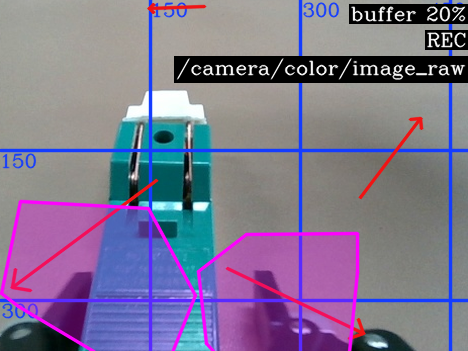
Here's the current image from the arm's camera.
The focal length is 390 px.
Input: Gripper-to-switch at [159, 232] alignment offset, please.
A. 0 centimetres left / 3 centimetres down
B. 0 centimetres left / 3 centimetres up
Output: B
